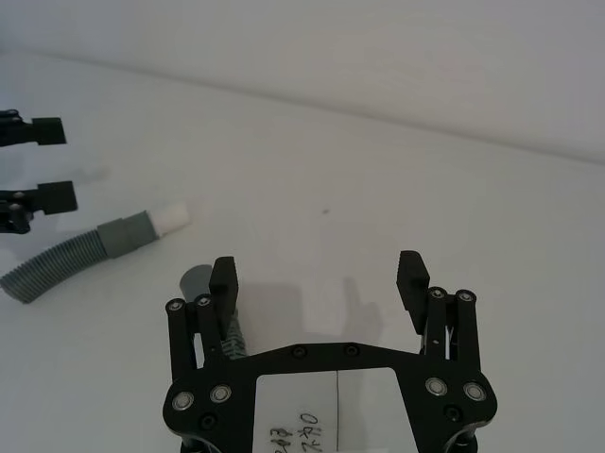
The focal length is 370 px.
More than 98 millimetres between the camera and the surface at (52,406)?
yes
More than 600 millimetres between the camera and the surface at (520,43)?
no
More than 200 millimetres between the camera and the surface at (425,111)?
yes
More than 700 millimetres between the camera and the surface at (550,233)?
no
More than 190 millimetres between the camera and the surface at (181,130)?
yes
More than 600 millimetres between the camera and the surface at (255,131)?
no
